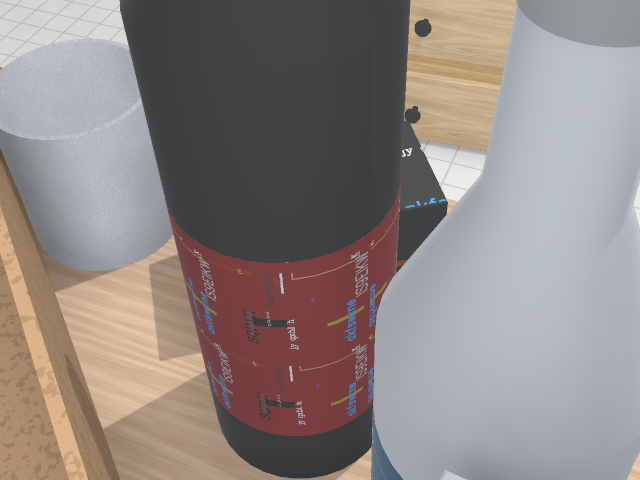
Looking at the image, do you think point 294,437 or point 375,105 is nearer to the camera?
point 375,105

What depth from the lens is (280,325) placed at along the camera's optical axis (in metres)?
0.301

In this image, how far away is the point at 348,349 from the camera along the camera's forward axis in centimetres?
32.4

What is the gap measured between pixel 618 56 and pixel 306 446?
0.268 metres

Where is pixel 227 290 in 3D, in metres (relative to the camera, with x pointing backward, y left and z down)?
(-0.294, 0.033, 0.018)

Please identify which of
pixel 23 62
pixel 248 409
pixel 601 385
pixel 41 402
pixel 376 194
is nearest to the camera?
pixel 601 385

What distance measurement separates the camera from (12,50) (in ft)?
5.653

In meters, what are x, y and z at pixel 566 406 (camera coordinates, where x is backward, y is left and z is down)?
(-0.182, -0.055, 0.037)

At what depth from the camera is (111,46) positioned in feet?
1.535

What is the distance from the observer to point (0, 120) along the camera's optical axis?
450 millimetres

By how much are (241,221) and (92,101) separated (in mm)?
274

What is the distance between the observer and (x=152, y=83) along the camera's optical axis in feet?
0.789

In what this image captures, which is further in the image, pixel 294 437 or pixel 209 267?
pixel 294 437

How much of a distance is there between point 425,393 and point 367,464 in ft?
0.690

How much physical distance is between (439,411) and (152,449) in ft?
0.802

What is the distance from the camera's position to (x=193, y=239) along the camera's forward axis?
285mm

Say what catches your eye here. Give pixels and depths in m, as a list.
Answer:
- mug (89, 173): 0.429 m

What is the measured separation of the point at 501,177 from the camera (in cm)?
16.5
